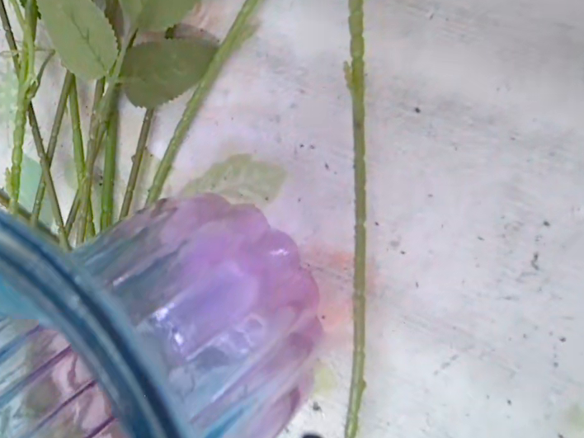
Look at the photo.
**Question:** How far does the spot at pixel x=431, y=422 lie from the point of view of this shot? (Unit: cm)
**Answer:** approximately 28.5 cm

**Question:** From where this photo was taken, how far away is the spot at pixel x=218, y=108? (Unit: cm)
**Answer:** approximately 28.9 cm

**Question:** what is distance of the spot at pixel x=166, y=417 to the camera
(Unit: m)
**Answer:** approximately 0.074 m

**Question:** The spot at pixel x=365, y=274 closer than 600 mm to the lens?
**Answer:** yes

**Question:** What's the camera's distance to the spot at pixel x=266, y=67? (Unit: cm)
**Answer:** approximately 28.8 cm

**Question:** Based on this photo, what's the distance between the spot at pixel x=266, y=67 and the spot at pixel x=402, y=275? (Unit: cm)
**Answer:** approximately 11.3 cm

